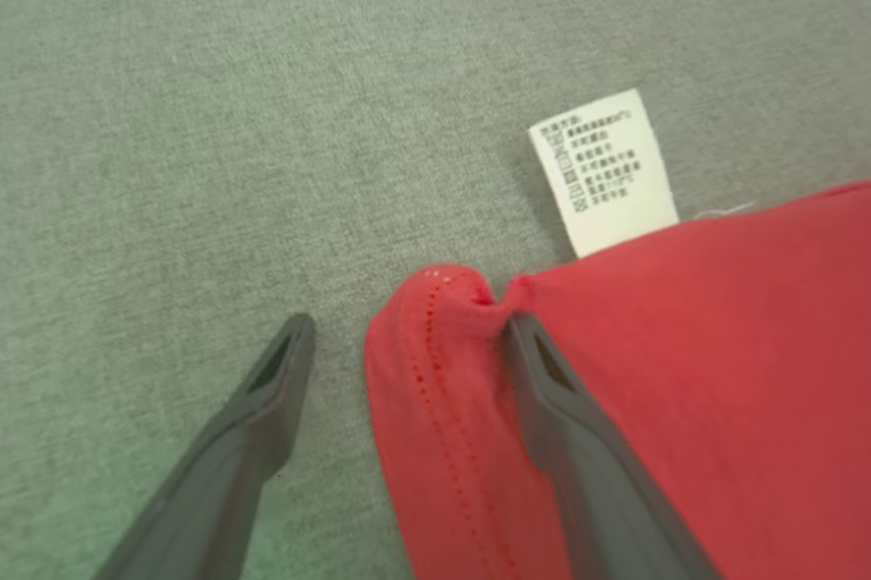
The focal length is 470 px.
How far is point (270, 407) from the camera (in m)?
0.080
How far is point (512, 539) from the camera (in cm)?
8.6
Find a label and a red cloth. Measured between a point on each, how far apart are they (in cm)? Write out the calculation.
Label: pixel (606, 172), depth ≈ 10.6 cm
Red cloth: pixel (757, 381), depth ≈ 9.9 cm
Difference across the image ≈ 5.6 cm
Depth difference = 10.6 - 9.9 = 0.7 cm
Total distance = √(difference across the image² + depth difference²) = √(5.6² + 0.7²) = 5.6 cm
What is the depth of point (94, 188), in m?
0.104
